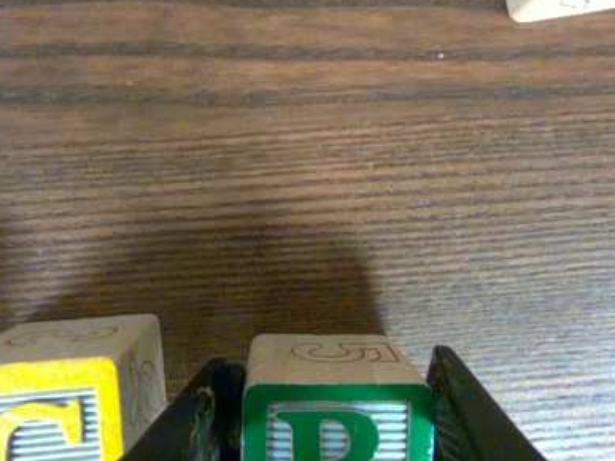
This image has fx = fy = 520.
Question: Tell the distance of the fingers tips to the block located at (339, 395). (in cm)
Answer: roughly 1.7cm

